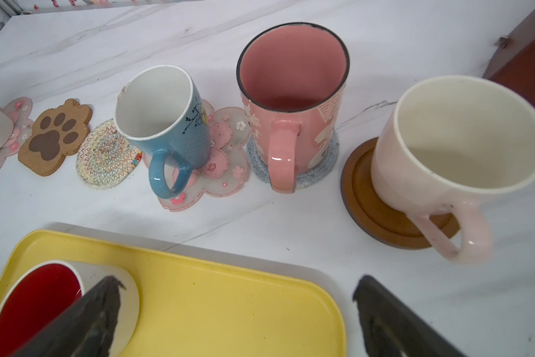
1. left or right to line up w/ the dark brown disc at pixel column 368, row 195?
right
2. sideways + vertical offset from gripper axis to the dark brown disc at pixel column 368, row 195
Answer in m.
right by 0.139 metres, then down by 0.058 metres
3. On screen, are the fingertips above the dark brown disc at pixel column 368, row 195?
no
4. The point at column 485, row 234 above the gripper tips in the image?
yes
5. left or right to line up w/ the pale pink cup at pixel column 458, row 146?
right
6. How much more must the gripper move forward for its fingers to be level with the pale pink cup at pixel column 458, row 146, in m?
approximately 0.116 metres
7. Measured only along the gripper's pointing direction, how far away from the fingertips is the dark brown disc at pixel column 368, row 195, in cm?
approximately 13.7 centimetres
